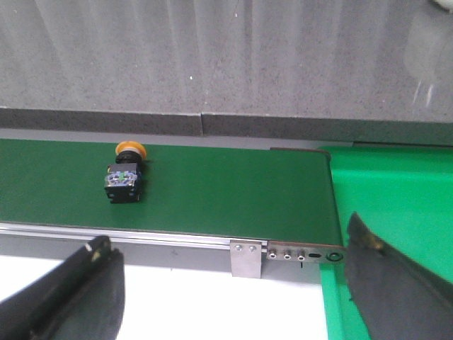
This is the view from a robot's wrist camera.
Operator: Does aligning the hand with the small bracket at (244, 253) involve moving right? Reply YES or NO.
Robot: YES
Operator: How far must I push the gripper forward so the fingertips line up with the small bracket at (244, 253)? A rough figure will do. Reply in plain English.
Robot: For the fingertips to be even with the small bracket at (244, 253), the arm must advance 22 centimetres.
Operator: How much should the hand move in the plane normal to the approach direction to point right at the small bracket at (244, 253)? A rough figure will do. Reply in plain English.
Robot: The in-plane displacement from the gripper axis to the small bracket at (244, 253) amounts to 2 centimetres to the right and 15 centimetres down.
